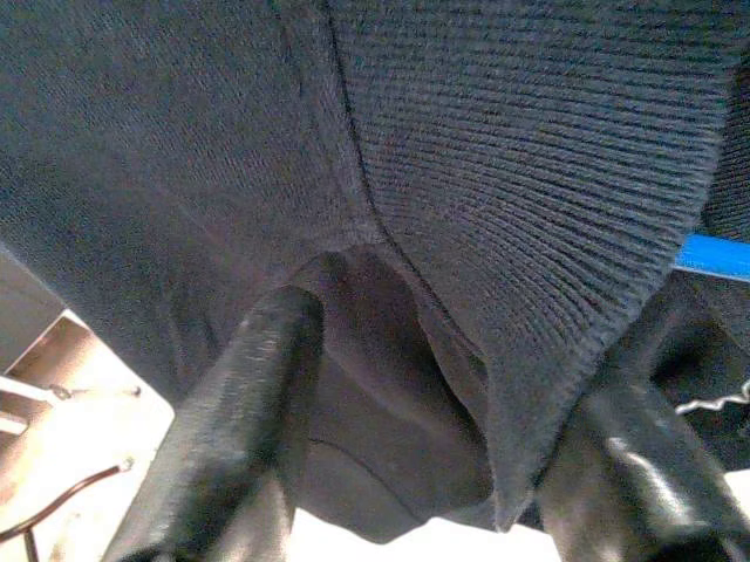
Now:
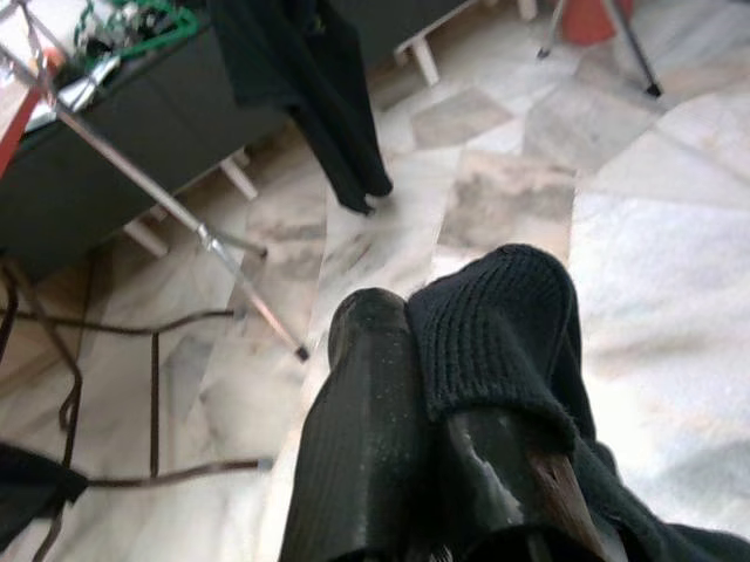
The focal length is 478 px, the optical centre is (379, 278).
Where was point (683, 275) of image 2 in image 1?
hidden
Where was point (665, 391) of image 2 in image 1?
hidden
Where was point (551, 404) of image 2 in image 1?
on the gripper
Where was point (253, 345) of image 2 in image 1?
hidden
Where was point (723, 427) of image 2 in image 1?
hidden
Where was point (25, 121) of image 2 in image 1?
out of view
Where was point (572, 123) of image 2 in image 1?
hidden
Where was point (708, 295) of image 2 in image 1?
hidden
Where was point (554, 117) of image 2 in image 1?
hidden
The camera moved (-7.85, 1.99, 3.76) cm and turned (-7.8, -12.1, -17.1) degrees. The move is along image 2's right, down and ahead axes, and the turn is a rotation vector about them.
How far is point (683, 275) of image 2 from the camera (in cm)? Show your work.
In image 1: hidden, so can't triangulate
Estimated depth ≈ 83.7 cm
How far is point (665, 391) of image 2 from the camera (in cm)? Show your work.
In image 1: hidden, so can't triangulate
Estimated depth ≈ 74.1 cm
